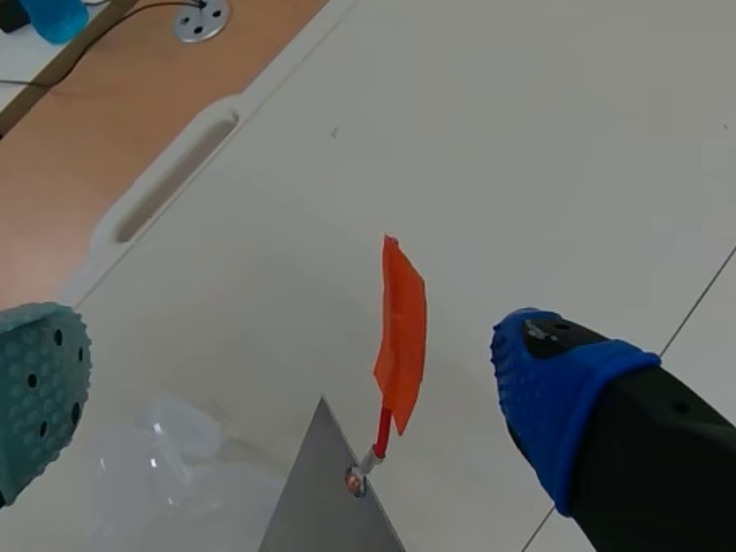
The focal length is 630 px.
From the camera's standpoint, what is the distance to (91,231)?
0.670 metres

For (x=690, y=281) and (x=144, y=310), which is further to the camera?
(x=144, y=310)

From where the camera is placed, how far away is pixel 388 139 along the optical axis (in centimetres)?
36.0

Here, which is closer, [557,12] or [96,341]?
[96,341]

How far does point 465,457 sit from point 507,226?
11.7 cm

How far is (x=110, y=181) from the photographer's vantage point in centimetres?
69.7

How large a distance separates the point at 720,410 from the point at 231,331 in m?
0.228

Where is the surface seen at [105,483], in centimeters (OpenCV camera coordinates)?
(-13.0, 10.3, 30.2)

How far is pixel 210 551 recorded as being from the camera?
27.6 cm

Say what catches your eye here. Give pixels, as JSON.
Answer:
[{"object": "orange handle", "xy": [401, 334]}]

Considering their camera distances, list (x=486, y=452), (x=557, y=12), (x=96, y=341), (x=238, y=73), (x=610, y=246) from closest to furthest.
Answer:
(x=486, y=452) → (x=610, y=246) → (x=96, y=341) → (x=557, y=12) → (x=238, y=73)

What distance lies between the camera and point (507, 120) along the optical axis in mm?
350

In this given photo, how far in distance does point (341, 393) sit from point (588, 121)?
0.191 metres

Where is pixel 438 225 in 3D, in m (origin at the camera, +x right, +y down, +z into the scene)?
(0.036, -0.026, 0.329)

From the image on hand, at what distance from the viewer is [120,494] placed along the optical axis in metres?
0.298

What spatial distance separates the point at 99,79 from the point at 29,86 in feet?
0.305

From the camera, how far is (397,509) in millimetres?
269

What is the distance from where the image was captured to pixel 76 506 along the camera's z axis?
0.985 ft
